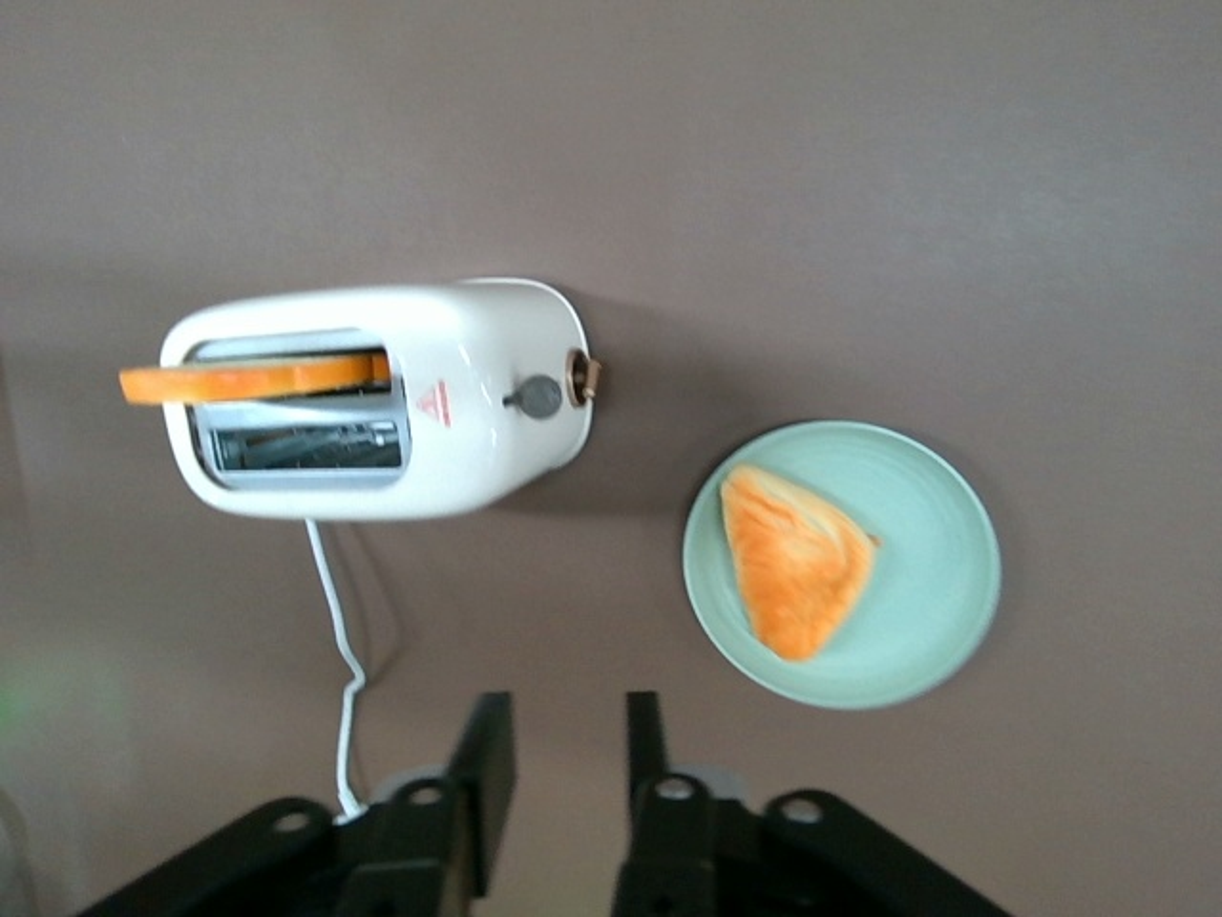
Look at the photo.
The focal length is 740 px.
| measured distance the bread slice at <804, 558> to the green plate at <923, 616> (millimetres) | 101 |
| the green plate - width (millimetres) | 203 |
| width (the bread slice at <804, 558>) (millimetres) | 105 |
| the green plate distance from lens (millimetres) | 489 |
